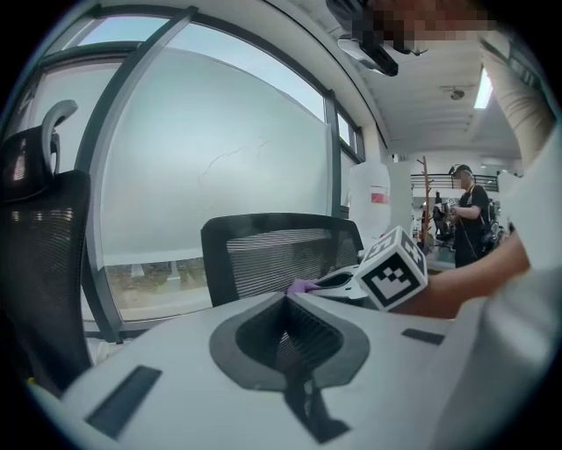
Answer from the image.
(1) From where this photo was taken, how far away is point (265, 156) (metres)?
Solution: 0.813 m
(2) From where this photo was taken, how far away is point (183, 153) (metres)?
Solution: 0.517 m
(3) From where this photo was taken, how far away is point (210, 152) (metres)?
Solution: 0.599 m
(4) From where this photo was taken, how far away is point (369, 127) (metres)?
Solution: 1.726 m
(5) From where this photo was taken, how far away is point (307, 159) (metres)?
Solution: 1.081 m
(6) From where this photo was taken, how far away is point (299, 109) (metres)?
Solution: 0.983 m
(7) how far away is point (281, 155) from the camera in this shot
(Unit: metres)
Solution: 0.894 m
